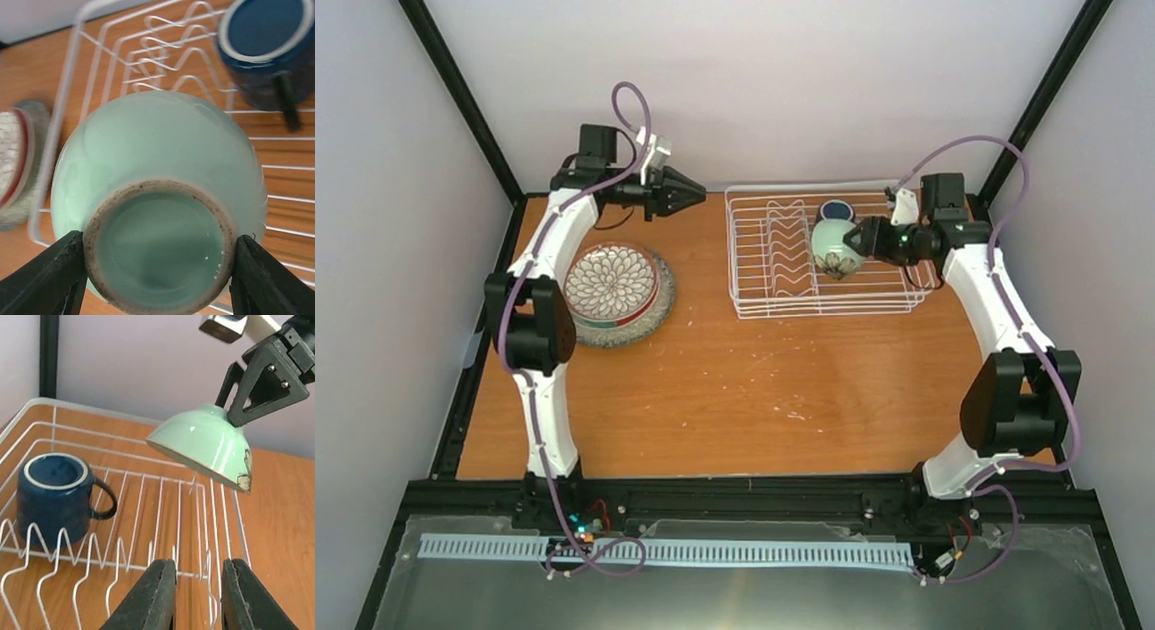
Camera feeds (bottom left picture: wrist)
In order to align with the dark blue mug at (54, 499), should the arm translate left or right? Left for the dark blue mug at (54, 499).
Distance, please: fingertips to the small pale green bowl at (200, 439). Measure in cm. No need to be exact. 23cm in a straight line.
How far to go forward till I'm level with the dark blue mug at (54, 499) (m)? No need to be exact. 0.25m or so.
